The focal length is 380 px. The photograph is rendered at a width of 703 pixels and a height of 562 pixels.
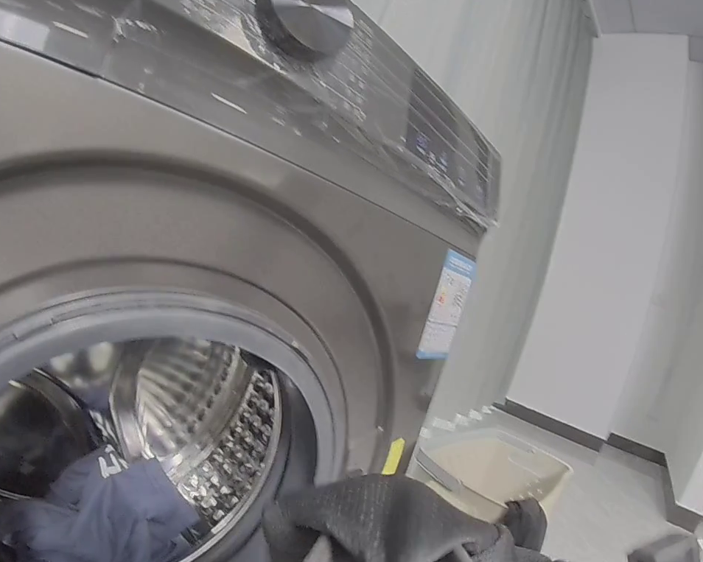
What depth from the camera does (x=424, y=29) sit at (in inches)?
41.30

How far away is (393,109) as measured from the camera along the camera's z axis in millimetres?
258

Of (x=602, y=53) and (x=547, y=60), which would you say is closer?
(x=547, y=60)

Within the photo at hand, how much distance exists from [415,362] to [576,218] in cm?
231.0

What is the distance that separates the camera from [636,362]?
6.486 ft

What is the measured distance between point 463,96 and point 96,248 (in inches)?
54.37

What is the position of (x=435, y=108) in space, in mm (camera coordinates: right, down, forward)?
(69, -146, 300)

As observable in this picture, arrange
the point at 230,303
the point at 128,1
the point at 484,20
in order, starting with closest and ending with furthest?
the point at 128,1
the point at 230,303
the point at 484,20

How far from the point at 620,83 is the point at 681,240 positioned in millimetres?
1128

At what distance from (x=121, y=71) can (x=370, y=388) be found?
29.7cm

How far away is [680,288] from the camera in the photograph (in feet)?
6.077

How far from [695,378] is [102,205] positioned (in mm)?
2578

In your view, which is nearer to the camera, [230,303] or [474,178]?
[230,303]

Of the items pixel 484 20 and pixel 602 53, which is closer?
pixel 484 20

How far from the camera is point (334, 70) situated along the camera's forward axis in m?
0.214

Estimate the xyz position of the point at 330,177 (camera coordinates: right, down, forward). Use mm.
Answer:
(-14, -66, 239)

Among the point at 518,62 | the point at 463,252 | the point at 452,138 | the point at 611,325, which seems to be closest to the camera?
the point at 452,138

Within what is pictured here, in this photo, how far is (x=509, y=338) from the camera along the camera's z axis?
2.112m

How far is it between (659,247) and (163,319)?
2542 mm

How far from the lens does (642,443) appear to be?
1.888 meters

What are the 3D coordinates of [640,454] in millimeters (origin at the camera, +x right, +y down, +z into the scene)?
(1806, 1102, 1874)

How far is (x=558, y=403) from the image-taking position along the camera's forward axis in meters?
2.129

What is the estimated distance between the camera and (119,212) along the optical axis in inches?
6.68
